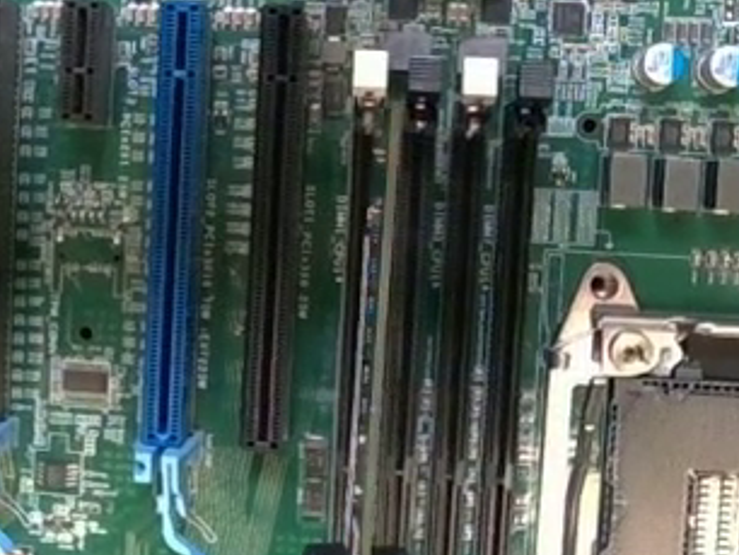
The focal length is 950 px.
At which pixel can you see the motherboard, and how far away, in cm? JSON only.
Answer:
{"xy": [90, 281], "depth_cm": 20.1}

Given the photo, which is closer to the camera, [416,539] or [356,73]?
[356,73]

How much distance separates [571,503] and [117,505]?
96mm

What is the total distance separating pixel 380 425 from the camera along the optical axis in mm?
202

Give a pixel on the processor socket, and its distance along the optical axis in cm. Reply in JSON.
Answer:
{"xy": [730, 495], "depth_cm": 20.6}

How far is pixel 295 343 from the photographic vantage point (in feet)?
0.662

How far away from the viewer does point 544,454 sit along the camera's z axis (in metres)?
0.204

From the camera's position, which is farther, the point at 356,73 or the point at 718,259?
the point at 718,259

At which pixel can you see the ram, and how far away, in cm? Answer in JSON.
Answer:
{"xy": [380, 382], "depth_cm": 20.1}

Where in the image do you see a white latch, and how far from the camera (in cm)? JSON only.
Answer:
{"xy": [370, 73], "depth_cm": 18.0}

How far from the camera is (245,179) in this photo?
0.198 meters

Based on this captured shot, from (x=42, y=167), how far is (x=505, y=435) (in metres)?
0.113

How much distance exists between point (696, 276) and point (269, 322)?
0.289ft

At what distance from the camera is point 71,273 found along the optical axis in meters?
0.200

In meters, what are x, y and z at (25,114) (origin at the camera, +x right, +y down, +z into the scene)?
(-0.074, -0.035, 0.197)

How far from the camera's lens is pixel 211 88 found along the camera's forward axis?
0.646 feet

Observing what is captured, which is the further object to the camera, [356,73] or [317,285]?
[317,285]

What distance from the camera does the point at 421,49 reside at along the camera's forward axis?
0.194 m

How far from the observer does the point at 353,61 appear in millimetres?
180

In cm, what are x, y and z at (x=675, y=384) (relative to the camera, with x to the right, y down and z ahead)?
(6.2, 2.2, 20.2)
